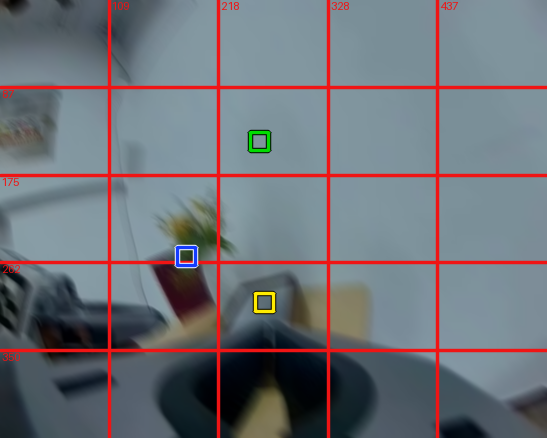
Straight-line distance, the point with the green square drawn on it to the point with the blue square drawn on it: 358 millimetres.
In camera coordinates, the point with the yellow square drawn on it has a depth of 366 millimetres.
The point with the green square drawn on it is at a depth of 471 millimetres.
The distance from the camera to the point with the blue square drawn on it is 388 millimetres.
